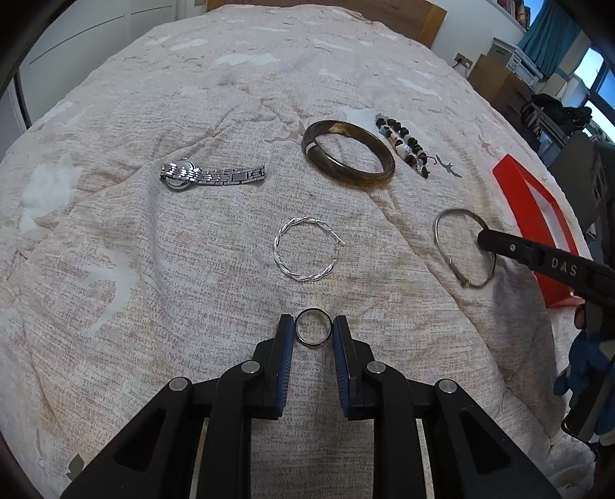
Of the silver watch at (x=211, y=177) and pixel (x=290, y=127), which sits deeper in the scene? It would be pixel (x=290, y=127).
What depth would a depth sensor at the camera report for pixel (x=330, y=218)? Around 14.5 cm.
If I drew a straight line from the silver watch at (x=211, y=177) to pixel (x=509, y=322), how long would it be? It's about 25.1 cm.
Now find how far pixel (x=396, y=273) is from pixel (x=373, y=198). Close to 5.5 cm.
